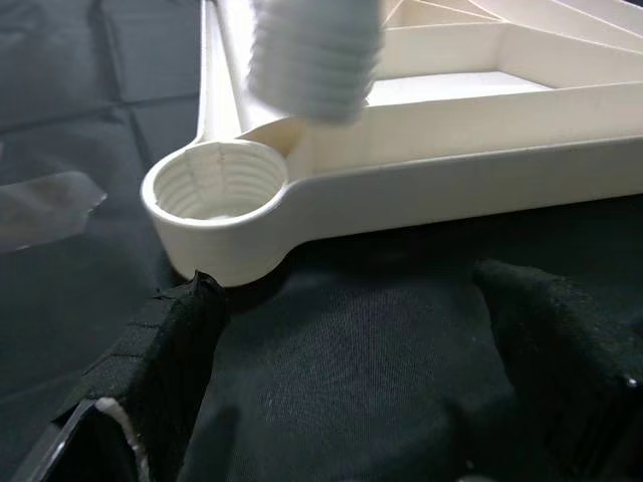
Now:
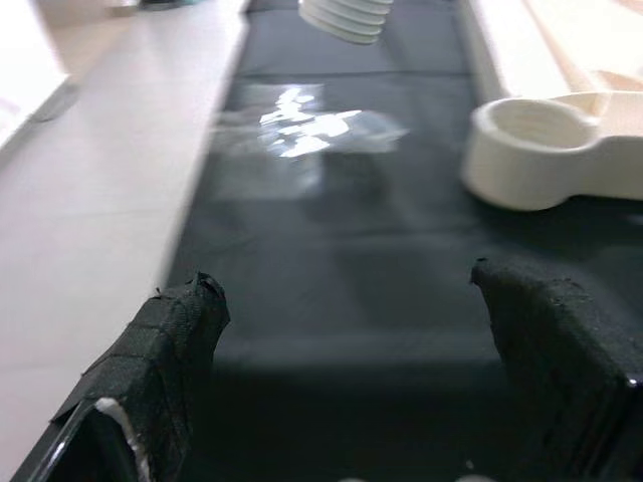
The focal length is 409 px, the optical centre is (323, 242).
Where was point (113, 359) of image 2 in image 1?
on the gripper
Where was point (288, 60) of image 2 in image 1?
out of view
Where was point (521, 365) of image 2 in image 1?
on the gripper
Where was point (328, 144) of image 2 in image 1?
out of view
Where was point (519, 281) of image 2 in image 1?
on the gripper
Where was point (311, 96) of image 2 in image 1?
out of view
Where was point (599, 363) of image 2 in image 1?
on the gripper
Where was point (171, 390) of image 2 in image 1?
on the gripper
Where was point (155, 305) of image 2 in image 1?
on the gripper
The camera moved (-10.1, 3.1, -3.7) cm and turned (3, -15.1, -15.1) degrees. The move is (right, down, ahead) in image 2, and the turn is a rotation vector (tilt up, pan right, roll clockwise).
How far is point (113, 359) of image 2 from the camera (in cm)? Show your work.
Same point in image 1: it moves with the camera, so can't triangulate
Estimated depth ≈ 6.4 cm
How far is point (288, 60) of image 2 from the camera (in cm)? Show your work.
Same point in image 1: out of view, so can't triangulate
Estimated depth ≈ 36.8 cm
